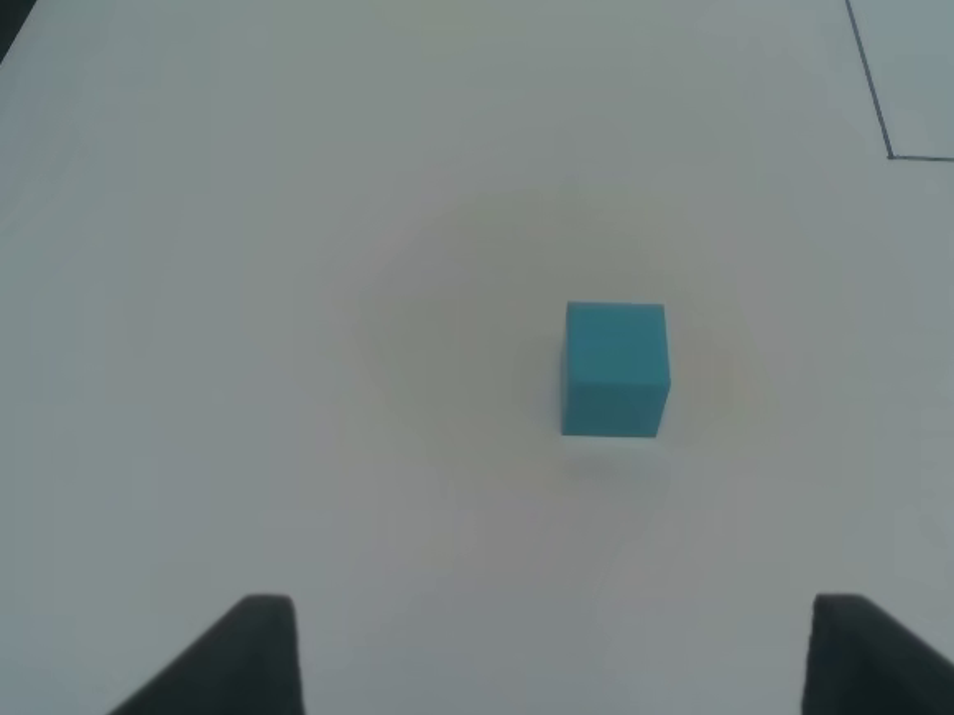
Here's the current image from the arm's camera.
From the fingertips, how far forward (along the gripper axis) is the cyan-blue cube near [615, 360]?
25.2 cm or so.
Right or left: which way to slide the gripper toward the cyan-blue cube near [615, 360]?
Right.
